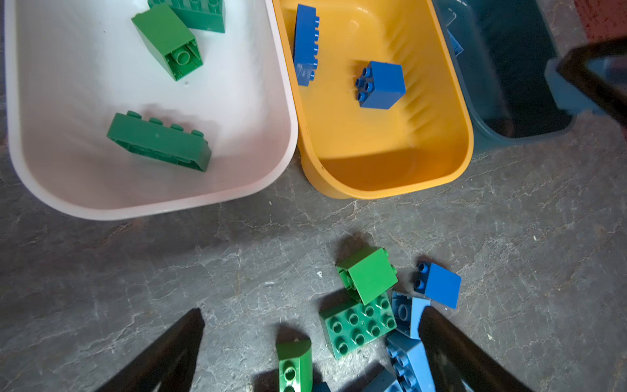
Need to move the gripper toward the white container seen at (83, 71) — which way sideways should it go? left
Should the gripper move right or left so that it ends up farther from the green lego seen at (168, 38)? right
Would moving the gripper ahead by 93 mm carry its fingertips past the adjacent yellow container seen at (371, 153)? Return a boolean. False
